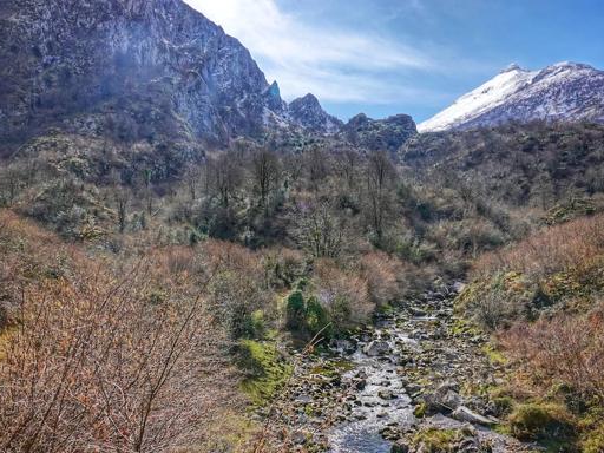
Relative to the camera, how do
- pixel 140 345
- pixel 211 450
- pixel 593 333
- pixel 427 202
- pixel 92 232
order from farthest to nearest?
pixel 427 202
pixel 92 232
pixel 593 333
pixel 211 450
pixel 140 345

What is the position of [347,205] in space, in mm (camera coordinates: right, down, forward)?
(6665, -3023, 64267)

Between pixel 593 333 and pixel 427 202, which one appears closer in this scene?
pixel 593 333

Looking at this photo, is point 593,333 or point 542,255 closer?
point 593,333

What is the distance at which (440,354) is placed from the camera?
80.0ft

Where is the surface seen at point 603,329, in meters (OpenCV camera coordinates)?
(12.26, 4.20, 17.68)

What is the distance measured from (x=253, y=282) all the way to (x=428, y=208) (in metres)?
51.0

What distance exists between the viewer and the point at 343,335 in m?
28.9

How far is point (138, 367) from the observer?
5136mm

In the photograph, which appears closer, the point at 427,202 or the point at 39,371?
the point at 39,371

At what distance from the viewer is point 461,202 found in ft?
241

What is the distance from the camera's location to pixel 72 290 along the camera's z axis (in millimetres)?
7366

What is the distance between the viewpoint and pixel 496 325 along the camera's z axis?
2613 cm

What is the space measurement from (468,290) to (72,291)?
34.3 metres

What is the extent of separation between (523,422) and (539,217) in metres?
57.8

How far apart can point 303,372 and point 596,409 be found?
39.4ft

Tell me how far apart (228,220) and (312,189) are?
16.0 metres

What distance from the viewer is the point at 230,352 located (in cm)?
2061

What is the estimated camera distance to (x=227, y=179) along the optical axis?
66.9m

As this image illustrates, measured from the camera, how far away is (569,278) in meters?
25.0

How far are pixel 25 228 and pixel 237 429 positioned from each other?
31.2 m

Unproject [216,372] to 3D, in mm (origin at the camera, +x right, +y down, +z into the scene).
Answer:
(-3328, 5680, 17218)

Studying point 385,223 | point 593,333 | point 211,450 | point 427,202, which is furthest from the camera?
point 427,202
